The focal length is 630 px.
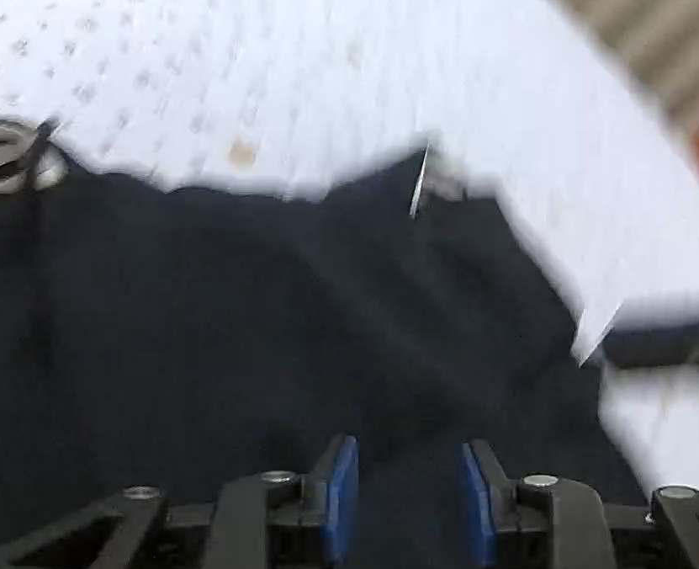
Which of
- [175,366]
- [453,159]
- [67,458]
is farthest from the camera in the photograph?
[453,159]

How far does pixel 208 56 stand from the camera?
1.495ft

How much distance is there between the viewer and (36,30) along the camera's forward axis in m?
0.374

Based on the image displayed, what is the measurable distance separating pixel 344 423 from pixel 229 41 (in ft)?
1.110

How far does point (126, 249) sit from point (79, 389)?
71mm

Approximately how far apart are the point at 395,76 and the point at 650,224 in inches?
15.53

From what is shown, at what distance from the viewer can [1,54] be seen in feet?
1.132

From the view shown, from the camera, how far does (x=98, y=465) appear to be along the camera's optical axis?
0.738 feet

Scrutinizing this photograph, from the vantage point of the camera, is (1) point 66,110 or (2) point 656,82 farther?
(2) point 656,82

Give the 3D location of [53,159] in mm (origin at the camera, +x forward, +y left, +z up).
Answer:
(289, 151, 63)

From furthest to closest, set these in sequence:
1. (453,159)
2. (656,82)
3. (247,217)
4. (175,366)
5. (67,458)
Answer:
1. (656,82)
2. (453,159)
3. (247,217)
4. (175,366)
5. (67,458)

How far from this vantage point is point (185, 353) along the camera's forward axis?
27.1cm

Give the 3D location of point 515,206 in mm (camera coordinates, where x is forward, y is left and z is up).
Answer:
(562, -151, 72)

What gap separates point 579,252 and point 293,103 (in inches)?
12.04

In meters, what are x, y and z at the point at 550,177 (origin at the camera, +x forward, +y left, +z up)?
(0.647, -0.214, 0.117)

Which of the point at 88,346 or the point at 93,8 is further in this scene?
the point at 93,8

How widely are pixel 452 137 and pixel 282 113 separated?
0.190 m

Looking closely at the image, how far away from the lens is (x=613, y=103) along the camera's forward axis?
3.275 feet

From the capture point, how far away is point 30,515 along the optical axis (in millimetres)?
197

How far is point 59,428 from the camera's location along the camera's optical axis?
0.737 ft

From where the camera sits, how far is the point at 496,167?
59.2cm

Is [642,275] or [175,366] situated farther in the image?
[642,275]

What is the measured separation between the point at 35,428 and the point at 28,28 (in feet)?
0.970
